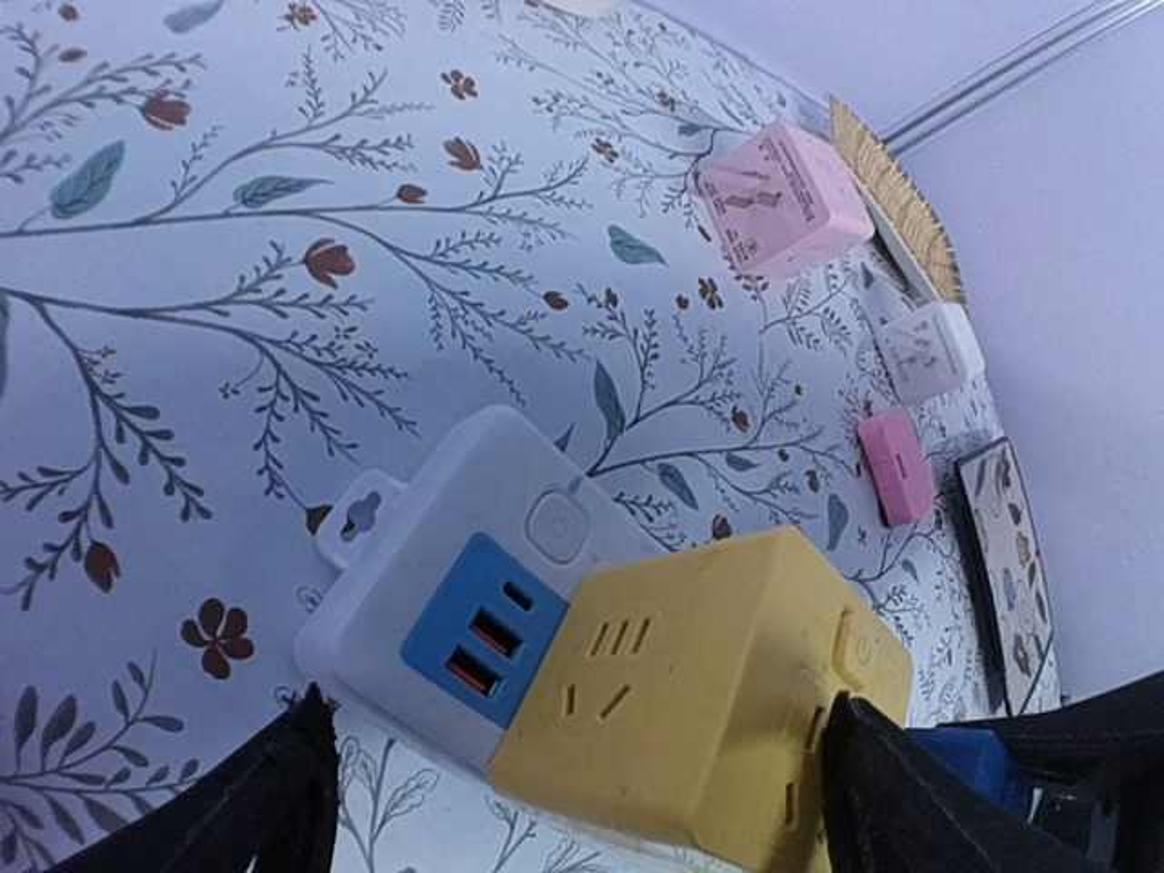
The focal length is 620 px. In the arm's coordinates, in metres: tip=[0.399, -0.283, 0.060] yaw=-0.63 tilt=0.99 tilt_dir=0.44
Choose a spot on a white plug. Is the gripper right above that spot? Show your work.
White plug: pixel (433, 628)
Going straight down, the gripper lands at: (578, 741)
Offset right in the picture ≈ -0.012 m
Offset up in the picture ≈ 0.020 m
Picture right, in the arm's axes = (cos(yaw), sin(yaw)) = (cos(-0.63), sin(-0.63)) = (0.808, -0.589)
Picture up, in the arm's axes = (-sin(yaw), cos(yaw)) = (0.589, 0.808)
Move = offset right × picture right + offset up × picture up = -0.012 × (0.808, -0.589) + 0.020 × (0.589, 0.808) = (0.002, 0.023) m
Goal = tip + move = (0.399, -0.283) + (0.002, 0.023) = (0.401, -0.260) m
Length of the move = √(0.002² + 0.023²) = 0.023 m
Lined up (within 0.02 m)? 0.023 ≥ 0.02, so no
